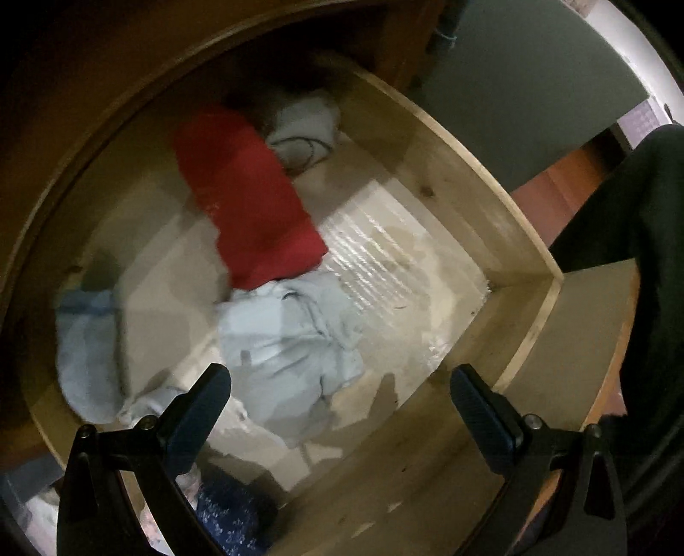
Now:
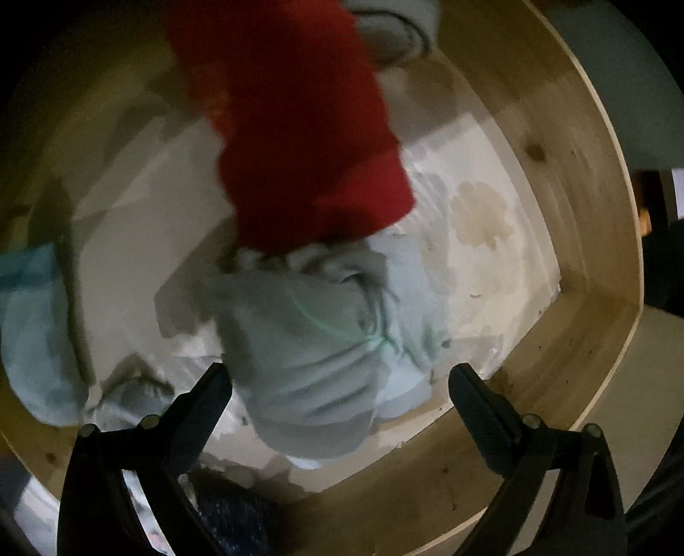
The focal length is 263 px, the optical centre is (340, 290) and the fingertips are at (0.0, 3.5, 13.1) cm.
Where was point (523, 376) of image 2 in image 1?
[459, 362]
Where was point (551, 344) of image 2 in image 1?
[480, 332]
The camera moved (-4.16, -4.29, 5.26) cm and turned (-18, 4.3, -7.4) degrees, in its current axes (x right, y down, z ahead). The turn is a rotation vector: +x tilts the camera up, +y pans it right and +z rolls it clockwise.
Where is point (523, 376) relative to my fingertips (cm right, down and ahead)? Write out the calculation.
In image 1: (459, 362)
Lens distortion: too large to triangulate
Depth ≈ 13.9 cm
Right of the camera ≈ 12.3 cm
Down from the camera ≈ 5.8 cm
Offset = (right, down, depth) - fingertips = (12.3, 5.8, 13.9) - (0.0, 3.5, 13.1) = (12.3, 2.3, 0.8) cm
Would closing now pinch that exact spot? no
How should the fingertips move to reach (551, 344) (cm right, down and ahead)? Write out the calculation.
In image 1: (480, 332)
Lens distortion: too large to triangulate
Depth ≈ 13.9 cm
Right of the camera ≈ 14.9 cm
Down from the camera ≈ 3.9 cm
Offset = (right, down, depth) - fingertips = (14.9, 3.9, 13.9) - (0.0, 3.5, 13.1) = (14.9, 0.4, 0.8) cm
Would closing now pinch that exact spot? no
